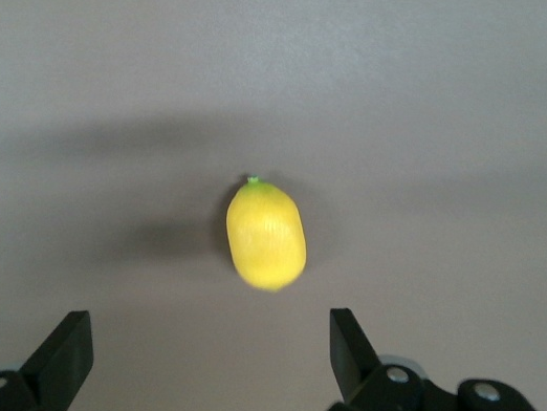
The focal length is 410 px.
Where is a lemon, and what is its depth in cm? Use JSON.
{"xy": [264, 231], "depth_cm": 29.9}
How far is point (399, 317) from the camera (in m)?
0.375
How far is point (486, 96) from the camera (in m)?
0.334
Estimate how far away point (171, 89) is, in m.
0.336
